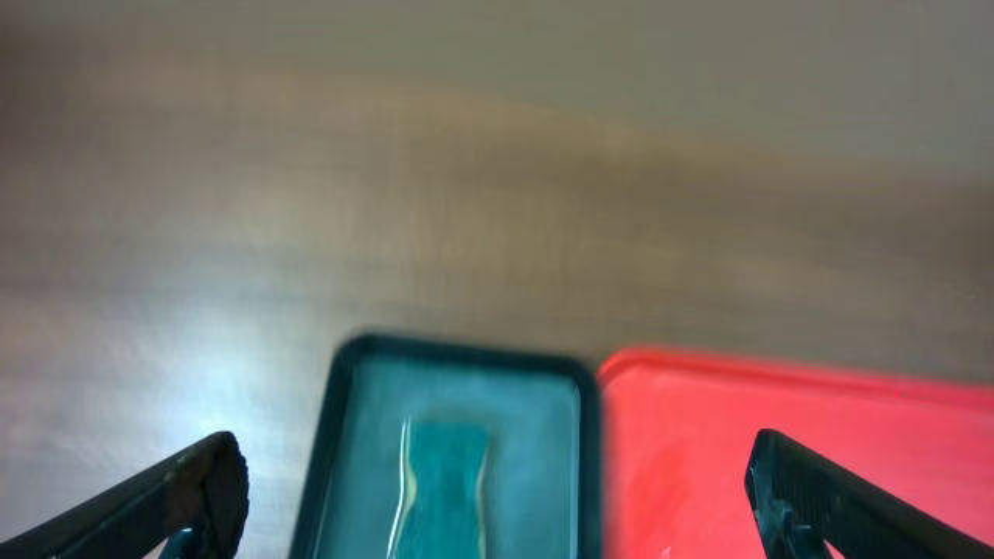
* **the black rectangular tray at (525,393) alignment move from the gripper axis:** right: 2.1 centimeters; down: 17.3 centimeters
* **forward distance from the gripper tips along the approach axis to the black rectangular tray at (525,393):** 23.5 centimeters
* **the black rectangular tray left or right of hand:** right
